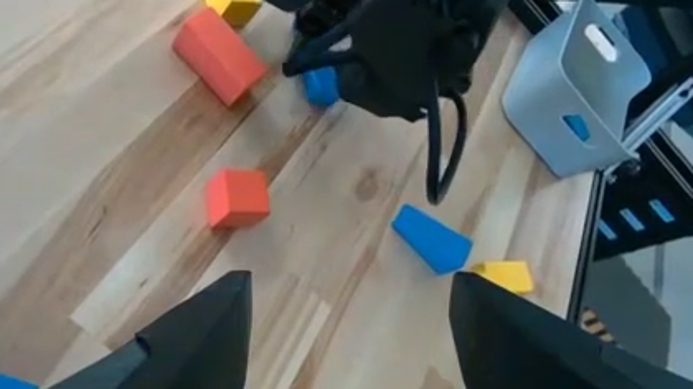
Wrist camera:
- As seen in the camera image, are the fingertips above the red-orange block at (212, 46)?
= no
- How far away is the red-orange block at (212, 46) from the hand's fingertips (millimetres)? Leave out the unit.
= 298
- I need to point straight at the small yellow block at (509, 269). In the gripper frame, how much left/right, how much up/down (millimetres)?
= 167 right and 163 down
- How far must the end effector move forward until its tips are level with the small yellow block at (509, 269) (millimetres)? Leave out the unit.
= 339
